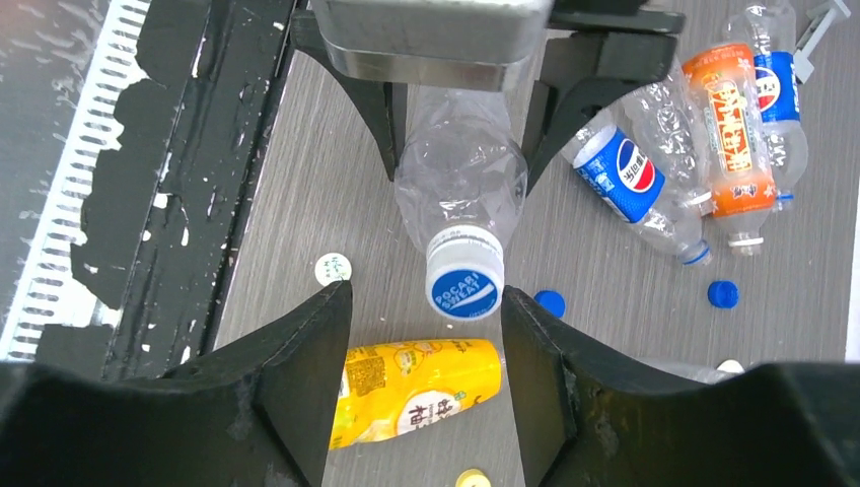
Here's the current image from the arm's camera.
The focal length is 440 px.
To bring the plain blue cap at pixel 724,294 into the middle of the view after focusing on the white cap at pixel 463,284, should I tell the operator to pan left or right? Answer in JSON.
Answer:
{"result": "right"}
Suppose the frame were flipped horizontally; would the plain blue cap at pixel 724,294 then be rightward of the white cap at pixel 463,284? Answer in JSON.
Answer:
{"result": "no"}
